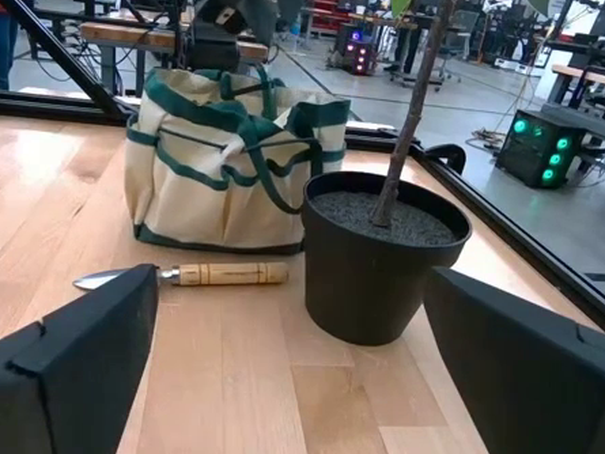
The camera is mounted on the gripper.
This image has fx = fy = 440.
Which way must the bag @ (234, 136) move to reach the black pot @ (367, 272), left or right?
Options: left | right

right

I need to know whether the bag @ (234, 136) is too wide for fingers that open to 40 cm. Is it?
Options: Yes | No

No

To be placed on the bag @ (234, 136), does the black pot @ (367, 272) have to go down or up in the frame?
Options: down | up

up

